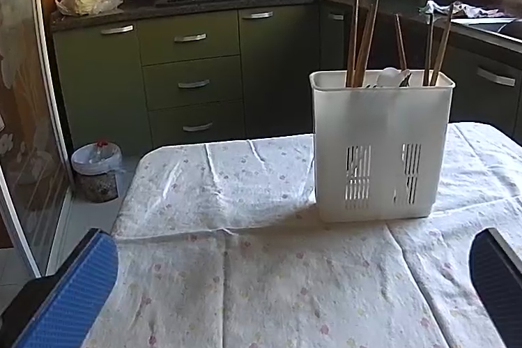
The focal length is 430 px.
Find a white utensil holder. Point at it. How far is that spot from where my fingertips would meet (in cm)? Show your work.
Where the fingertips would meet: pixel (291, 227), depth ≈ 13.1 cm
White utensil holder: pixel (379, 141), depth ≈ 42.7 cm
Ahead = object depth − fingertip depth = 42.7 − 13.1 = 29.6 cm
Right of the fingertips ≈ 8.8 cm
Down from the fingertips ≈ -0.9 cm
Straight-line distance = √(ahead² + right² + down²) = √(29.6² + 8.8² + (-0.9)²) = 30.9 cm
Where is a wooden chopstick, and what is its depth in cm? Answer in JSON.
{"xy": [437, 69], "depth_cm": 45.2}
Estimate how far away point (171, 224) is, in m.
0.469
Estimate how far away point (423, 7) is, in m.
1.597
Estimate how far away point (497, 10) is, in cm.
149.0
